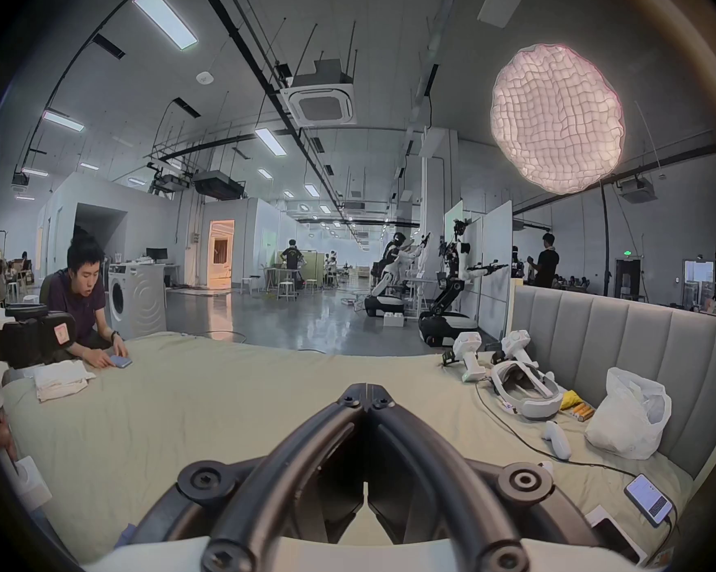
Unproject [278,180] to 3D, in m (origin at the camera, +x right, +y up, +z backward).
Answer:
(-2.675, 3.513, -6.968)

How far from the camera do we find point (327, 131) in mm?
5797

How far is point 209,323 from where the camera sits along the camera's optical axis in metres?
3.07

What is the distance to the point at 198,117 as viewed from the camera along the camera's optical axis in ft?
12.75

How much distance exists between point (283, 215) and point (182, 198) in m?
3.54

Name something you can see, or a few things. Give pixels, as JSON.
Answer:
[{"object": "small bluish cloth", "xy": [124, 533]}]

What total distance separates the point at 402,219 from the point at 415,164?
181.0 centimetres

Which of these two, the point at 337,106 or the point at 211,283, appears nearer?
the point at 337,106

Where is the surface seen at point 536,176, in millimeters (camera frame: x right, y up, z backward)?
(1008, 627, -954)

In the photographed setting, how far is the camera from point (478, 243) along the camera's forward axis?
330.1 centimetres

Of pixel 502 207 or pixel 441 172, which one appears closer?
pixel 502 207

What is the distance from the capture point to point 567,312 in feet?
1.99

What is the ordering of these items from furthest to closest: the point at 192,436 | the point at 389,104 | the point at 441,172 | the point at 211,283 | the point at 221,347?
the point at 211,283 > the point at 441,172 > the point at 389,104 > the point at 221,347 > the point at 192,436

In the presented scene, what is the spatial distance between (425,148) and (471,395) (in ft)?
16.37

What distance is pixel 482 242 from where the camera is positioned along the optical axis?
3122 millimetres

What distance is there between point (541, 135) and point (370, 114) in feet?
17.98

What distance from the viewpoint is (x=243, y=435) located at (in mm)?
432

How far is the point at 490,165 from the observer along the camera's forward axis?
228.77 inches
